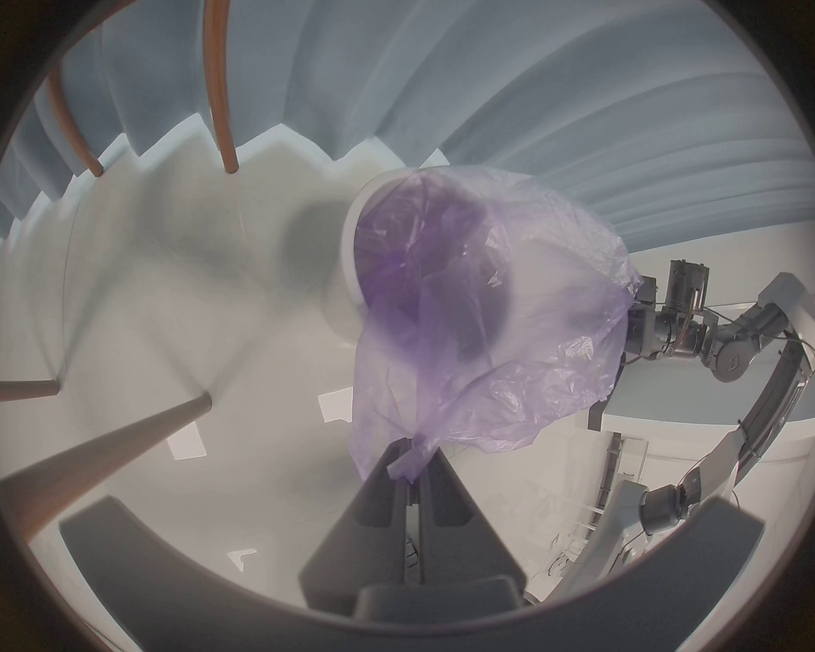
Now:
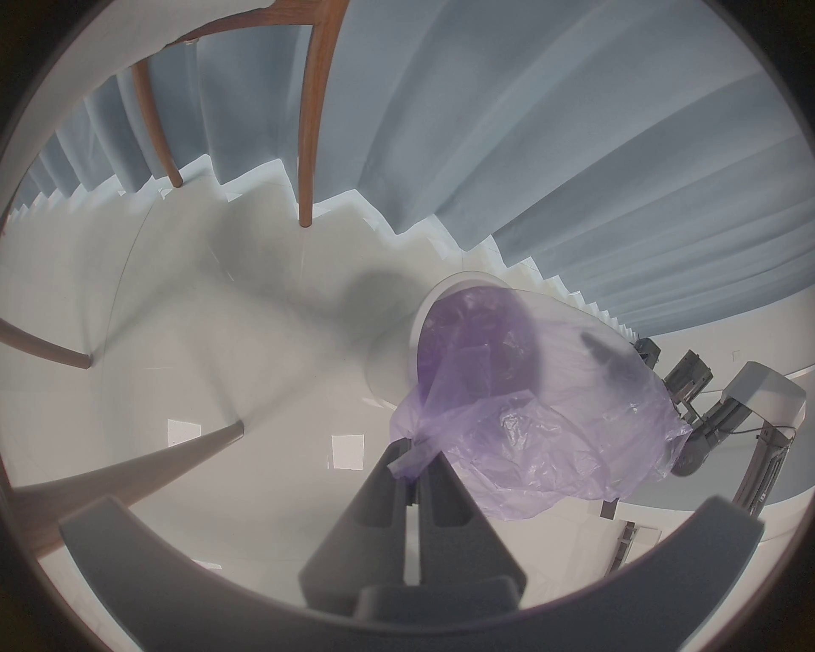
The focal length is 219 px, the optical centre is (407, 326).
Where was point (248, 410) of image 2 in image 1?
[211, 379]
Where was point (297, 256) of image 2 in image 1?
[229, 206]
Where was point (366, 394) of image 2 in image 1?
[329, 335]
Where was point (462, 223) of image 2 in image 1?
[405, 139]
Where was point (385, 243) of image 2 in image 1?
[323, 172]
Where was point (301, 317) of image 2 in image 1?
[244, 267]
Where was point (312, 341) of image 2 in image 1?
[260, 290]
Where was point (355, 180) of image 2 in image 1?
[279, 113]
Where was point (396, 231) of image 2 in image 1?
[333, 157]
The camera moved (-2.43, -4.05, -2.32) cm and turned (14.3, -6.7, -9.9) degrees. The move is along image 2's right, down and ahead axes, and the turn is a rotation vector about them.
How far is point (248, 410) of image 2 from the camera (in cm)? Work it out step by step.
Same point in image 1: (211, 379)
Lens distortion: too large to triangulate
Estimated depth ≈ 30.5 cm
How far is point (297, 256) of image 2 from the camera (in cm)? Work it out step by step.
Same point in image 1: (229, 206)
Lens distortion: too large to triangulate
Estimated depth ≈ 39.8 cm
